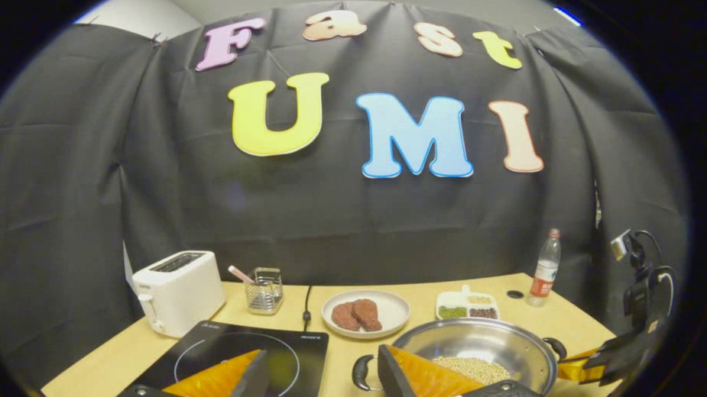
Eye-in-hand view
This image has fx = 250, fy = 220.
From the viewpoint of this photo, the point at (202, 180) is 28.0 inches away.
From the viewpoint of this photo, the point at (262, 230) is 28.8 inches away.
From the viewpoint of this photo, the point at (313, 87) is 29.2 inches away.
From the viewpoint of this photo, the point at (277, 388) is 8.8 inches away.
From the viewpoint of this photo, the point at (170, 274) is 14.9 inches away.
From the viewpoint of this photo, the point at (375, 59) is 29.7 inches away.
